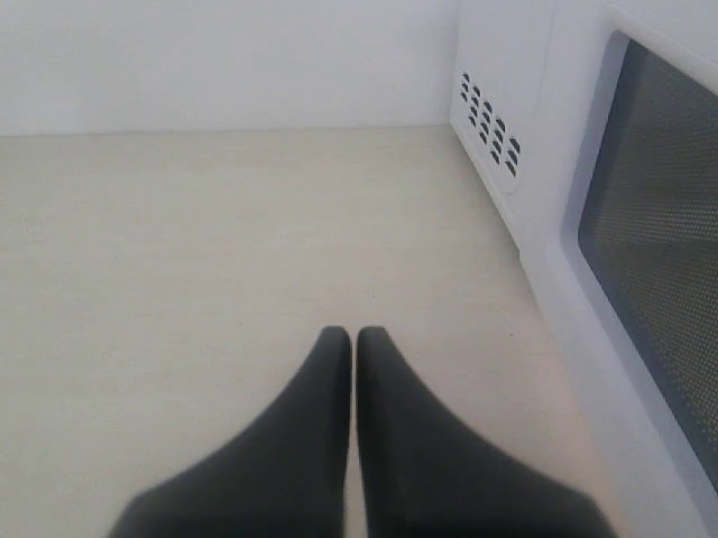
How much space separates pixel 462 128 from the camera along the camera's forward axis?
0.606 m

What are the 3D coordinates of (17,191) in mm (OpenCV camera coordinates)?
(-339, -53, 557)

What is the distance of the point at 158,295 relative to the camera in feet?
1.374

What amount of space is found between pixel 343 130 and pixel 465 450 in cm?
62.9

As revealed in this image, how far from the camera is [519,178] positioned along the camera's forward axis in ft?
1.417

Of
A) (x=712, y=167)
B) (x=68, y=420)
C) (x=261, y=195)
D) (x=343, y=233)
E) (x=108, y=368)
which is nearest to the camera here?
(x=712, y=167)

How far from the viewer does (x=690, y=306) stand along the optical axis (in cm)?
24.1

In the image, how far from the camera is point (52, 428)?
0.322 meters

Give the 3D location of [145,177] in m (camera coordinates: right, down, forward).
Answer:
(-0.220, -0.069, 0.577)

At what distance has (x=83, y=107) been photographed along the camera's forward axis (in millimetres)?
632

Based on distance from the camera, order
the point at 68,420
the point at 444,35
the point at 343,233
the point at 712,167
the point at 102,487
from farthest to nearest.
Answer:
the point at 444,35, the point at 343,233, the point at 68,420, the point at 102,487, the point at 712,167

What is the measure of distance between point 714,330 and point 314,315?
246 mm

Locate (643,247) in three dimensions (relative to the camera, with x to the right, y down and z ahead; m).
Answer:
(0.142, 0.001, 0.276)

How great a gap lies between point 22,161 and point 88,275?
0.254 meters

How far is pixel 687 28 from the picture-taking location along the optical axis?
22.0 cm

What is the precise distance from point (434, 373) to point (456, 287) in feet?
0.295

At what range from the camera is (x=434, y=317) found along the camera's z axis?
1.300ft

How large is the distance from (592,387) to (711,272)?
102mm

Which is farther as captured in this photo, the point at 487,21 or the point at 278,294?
the point at 487,21

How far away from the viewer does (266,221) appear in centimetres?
50.4

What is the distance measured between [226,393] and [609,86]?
10.99 inches

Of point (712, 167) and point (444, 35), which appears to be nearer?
point (712, 167)

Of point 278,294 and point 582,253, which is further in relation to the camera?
point 278,294
